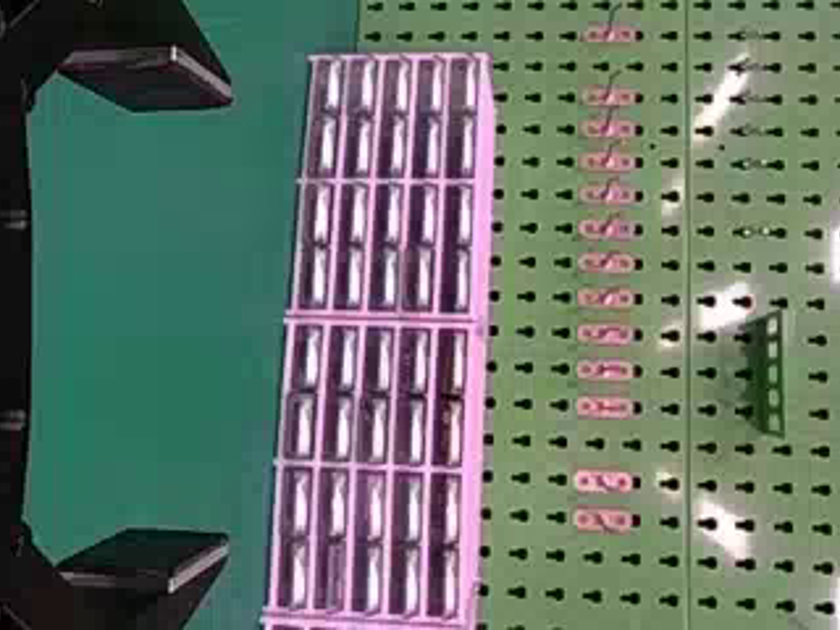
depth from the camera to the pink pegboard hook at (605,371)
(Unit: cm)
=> about 77.9 centimeters
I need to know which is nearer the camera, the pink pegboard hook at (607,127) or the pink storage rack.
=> the pink storage rack
